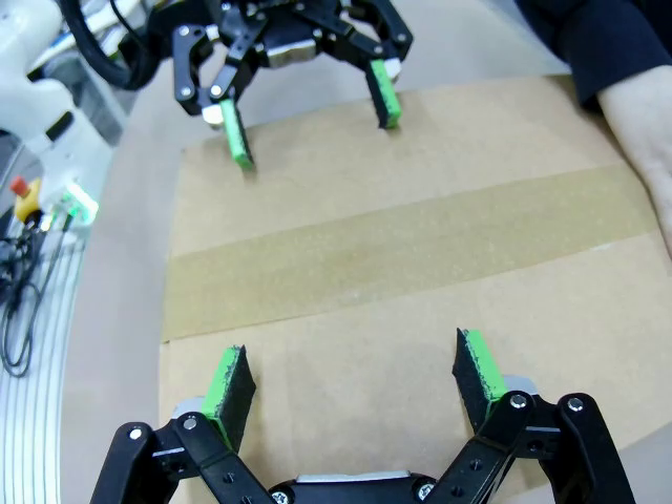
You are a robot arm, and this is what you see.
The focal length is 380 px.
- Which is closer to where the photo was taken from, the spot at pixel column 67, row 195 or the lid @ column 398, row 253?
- The lid @ column 398, row 253 is closest.
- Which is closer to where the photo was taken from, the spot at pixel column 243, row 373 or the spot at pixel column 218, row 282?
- The spot at pixel column 243, row 373 is closest.
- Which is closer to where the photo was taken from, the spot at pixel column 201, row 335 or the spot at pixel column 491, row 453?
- The spot at pixel column 491, row 453 is closest.
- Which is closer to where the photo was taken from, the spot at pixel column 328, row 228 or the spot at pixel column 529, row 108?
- The spot at pixel column 328, row 228 is closest.
